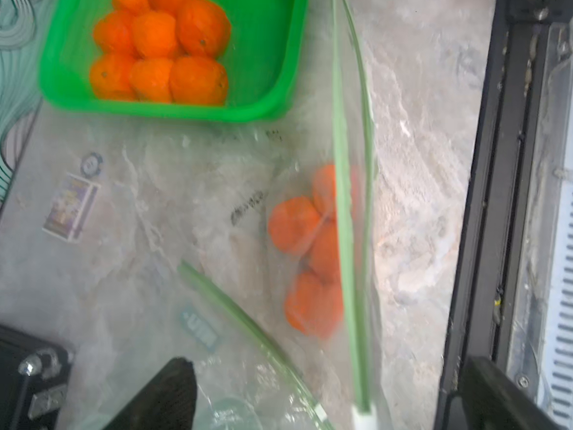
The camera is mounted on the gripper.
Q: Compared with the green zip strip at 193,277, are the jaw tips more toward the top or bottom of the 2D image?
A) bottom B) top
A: A
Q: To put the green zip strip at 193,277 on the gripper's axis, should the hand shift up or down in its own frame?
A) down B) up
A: A
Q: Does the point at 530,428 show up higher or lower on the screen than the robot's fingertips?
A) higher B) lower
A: B
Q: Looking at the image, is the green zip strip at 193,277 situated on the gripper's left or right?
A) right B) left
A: B
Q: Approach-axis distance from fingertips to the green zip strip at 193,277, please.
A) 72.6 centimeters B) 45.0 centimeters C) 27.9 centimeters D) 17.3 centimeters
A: C
